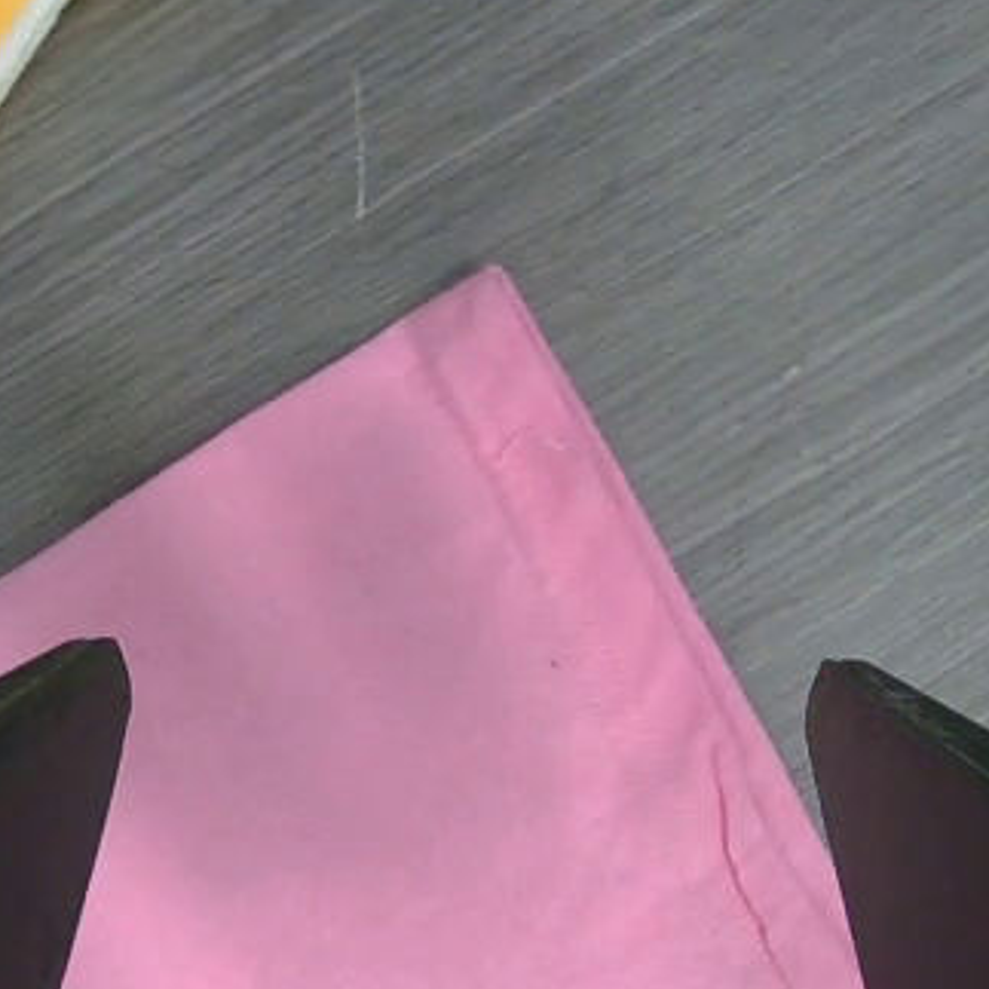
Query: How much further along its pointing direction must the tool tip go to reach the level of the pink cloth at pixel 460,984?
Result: 0.7 cm
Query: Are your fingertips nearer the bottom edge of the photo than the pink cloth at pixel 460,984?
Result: no
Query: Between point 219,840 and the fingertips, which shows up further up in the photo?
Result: the fingertips
